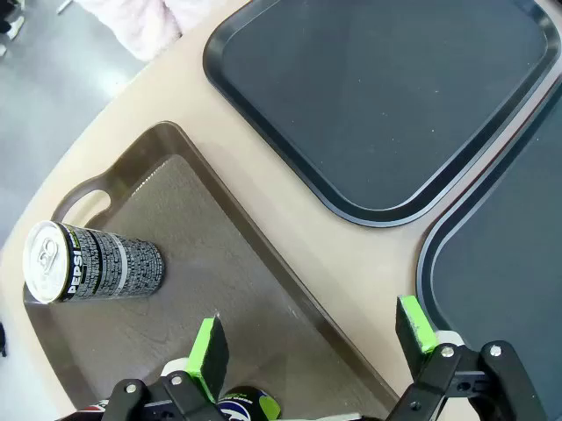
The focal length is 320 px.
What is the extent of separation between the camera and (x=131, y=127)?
0.946ft

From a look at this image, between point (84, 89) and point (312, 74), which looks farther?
point (84, 89)

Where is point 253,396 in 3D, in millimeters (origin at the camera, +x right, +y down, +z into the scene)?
(-26, 132, 222)

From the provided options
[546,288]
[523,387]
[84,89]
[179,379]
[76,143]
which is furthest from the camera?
[84,89]

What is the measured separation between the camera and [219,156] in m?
0.27

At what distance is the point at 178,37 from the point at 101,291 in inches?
10.81

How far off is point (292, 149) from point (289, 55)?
3.74 inches

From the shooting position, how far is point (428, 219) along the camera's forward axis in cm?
23.1

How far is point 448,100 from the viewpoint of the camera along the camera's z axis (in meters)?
0.23

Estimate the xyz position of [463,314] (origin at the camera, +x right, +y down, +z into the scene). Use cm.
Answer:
(13.9, 6.9, 21.7)

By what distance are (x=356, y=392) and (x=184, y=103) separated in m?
0.30

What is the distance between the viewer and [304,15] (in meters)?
0.27

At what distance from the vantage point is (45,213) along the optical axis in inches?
11.92

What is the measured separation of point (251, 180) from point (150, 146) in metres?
0.10

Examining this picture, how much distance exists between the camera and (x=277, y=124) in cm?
25.8

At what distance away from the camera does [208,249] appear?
0.26m

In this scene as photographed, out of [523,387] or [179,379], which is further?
[179,379]

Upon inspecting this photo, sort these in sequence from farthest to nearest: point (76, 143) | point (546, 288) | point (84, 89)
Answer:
point (84, 89)
point (76, 143)
point (546, 288)

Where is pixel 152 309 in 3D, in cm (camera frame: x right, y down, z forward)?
(-12.1, 7.4, 26.2)

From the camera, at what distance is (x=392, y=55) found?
246 millimetres

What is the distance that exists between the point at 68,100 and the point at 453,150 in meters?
1.52

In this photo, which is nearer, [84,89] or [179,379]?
[179,379]

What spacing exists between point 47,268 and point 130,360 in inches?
5.89
